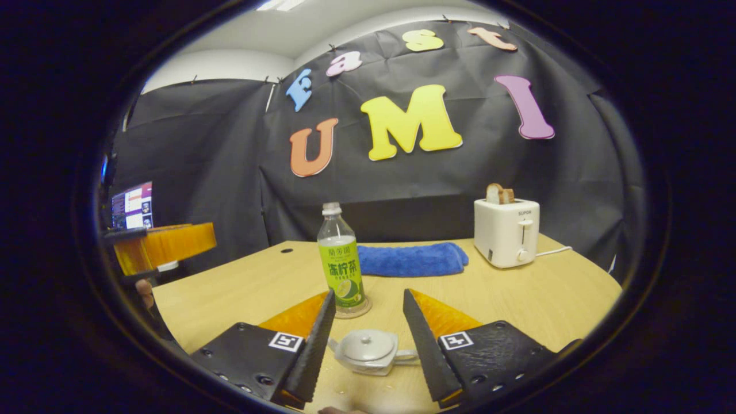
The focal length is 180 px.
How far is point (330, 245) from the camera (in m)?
0.265
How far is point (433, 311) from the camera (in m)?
0.099
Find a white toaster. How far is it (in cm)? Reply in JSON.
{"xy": [507, 222], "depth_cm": 30.8}
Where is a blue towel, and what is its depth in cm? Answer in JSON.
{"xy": [438, 259], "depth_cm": 44.4}
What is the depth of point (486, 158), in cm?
48.0
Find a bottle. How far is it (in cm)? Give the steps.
Pixel: (336, 237)
Opposite edges: (322, 264), (358, 256)
Size in the image = sqrt((358 - 322)^2 + (264 - 256)^2) = 37 px
Physical size ≈ 5.7 cm
Distance = focal length * physical size / size in the image = 180 * 5.7 / 37 = 27.7 cm
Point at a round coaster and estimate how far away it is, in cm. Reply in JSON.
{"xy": [341, 315], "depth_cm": 27.4}
